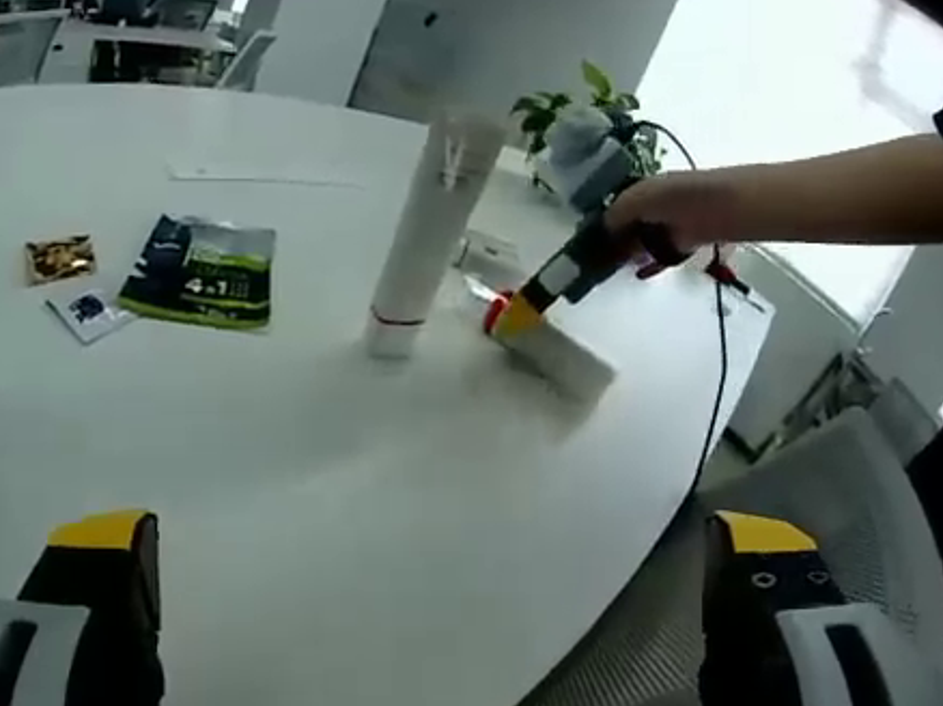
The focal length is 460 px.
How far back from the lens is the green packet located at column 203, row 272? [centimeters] It's roughly 33.2 cm from the lens.
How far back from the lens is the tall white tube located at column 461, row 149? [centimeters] It's roughly 26.3 cm from the lens.
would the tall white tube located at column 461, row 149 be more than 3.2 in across No.
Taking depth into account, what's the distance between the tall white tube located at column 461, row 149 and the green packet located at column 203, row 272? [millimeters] Around 224 mm, point to point.
